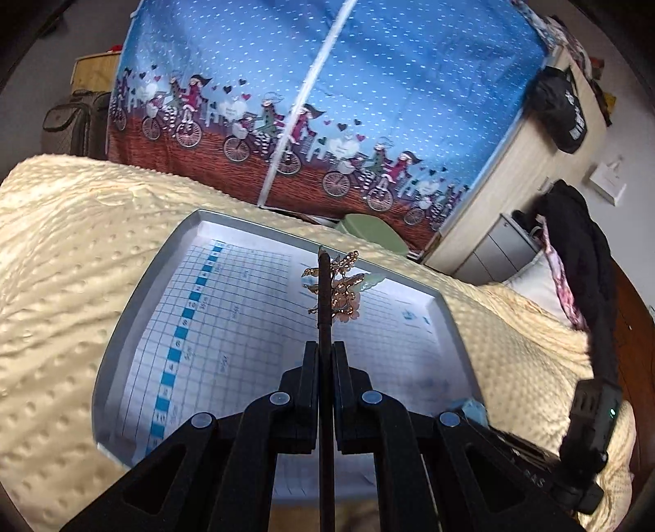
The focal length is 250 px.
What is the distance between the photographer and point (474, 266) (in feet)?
3.77

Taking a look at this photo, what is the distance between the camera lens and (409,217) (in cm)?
97.0

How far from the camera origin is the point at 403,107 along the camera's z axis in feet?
2.07

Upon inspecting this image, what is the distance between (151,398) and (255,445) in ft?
0.45

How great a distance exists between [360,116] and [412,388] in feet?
2.50

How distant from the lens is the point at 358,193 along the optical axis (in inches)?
34.05

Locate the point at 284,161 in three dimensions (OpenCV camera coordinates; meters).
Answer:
(-0.130, -0.416, 0.764)

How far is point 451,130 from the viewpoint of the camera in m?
0.68

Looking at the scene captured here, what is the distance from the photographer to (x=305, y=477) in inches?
5.76

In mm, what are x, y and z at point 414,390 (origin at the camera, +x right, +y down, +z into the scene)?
(99, 115, 246)

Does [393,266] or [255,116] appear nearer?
[393,266]

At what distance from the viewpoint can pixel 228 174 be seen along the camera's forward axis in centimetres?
79.5

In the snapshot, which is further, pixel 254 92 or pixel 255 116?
pixel 255 116

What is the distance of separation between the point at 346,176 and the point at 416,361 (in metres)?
0.71

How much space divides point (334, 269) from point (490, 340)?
35.8 centimetres

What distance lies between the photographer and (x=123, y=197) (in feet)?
0.73

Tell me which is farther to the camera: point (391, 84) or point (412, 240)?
point (412, 240)

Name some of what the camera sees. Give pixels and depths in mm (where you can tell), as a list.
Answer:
- cream dotted blanket (61, 266)
- grey tray (122, 319): 133 mm
- green stool (372, 233): 882 mm
- dark hair stick (325, 295): 137 mm
